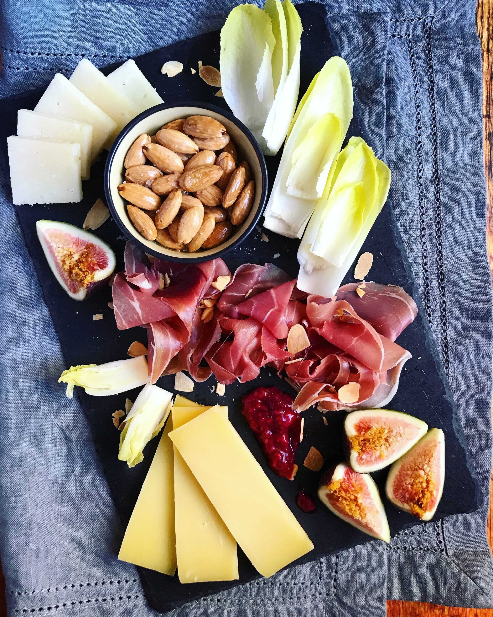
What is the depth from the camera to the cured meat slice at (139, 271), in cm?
31.2
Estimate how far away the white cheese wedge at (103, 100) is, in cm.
30.6
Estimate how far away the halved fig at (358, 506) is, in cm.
32.0
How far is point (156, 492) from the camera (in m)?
0.322
